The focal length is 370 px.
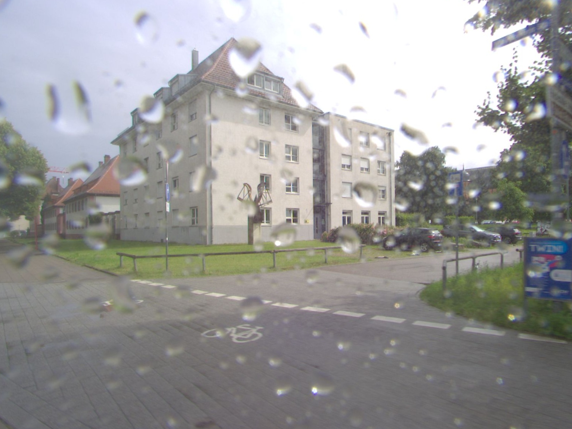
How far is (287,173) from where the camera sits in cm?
3255

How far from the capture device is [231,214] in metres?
29.0

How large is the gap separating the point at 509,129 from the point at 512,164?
62.7 metres

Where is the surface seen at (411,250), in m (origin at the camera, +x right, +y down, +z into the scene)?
(8.05, 2.21, 22.87)

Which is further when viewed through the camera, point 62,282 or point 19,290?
point 62,282

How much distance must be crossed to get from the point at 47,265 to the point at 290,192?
769 inches

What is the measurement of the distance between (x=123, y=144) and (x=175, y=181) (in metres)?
16.5

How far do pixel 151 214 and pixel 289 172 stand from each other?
15.0 m

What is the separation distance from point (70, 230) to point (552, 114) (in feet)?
279

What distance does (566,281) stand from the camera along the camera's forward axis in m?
4.96

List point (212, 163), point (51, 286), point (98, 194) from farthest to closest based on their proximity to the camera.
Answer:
point (98, 194) → point (212, 163) → point (51, 286)

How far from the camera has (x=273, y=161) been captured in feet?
104

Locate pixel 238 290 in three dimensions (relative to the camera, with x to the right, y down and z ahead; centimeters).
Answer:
(-115, 178, 906)

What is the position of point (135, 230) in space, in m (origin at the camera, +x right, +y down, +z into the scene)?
(-16.48, 1.73, 41.79)

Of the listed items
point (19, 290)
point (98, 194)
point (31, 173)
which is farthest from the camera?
point (98, 194)

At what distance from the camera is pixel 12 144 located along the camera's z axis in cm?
3166

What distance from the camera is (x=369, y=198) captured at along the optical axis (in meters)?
39.5

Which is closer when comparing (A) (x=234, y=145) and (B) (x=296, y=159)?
(A) (x=234, y=145)

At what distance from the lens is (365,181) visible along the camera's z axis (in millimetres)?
38915

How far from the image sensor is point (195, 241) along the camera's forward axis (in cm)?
2952

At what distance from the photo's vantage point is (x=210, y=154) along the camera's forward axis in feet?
92.2

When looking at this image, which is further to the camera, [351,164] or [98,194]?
[98,194]

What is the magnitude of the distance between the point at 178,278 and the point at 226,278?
1634 mm
